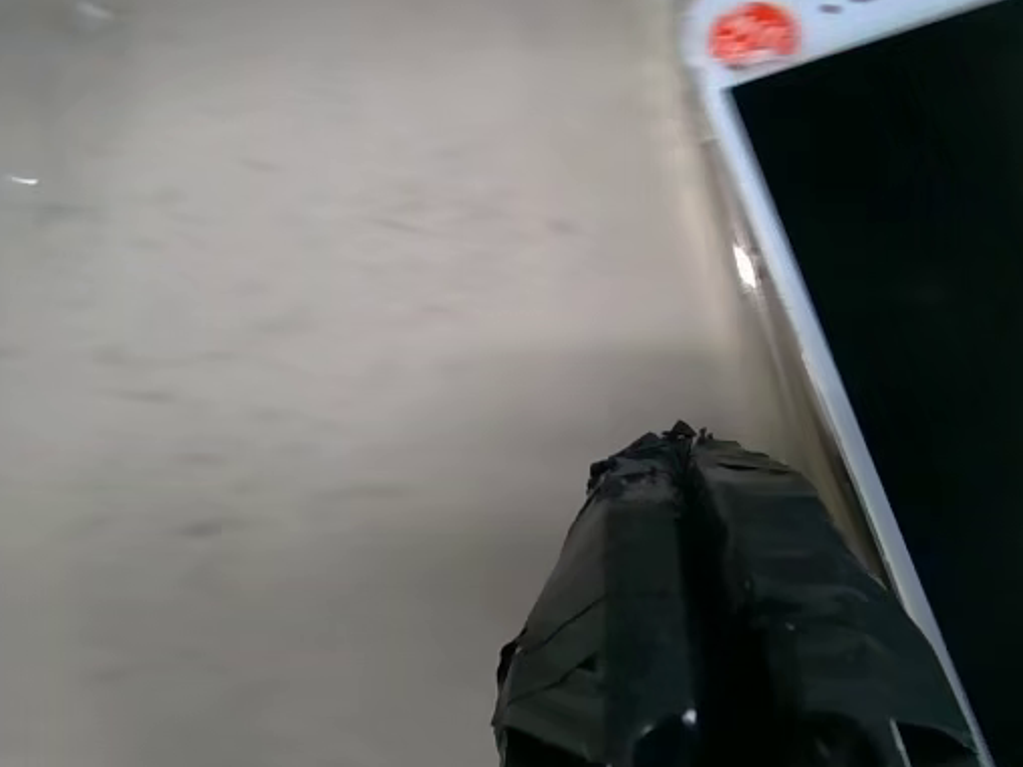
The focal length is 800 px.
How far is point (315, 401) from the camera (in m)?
0.10
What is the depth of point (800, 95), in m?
0.11
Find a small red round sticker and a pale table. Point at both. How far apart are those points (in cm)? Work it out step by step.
Small red round sticker: at (754, 31), depth ≈ 11.1 cm
Pale table: at (268, 329), depth ≈ 10.8 cm
Difference in the image plane ≈ 7.9 cm
Depth difference = 11.1 - 10.8 = 0.3 cm
Straight-line distance = √(difference in the image plane² + depth difference²) = √(7.9² + 0.3²) = 7.9 cm
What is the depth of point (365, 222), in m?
0.11
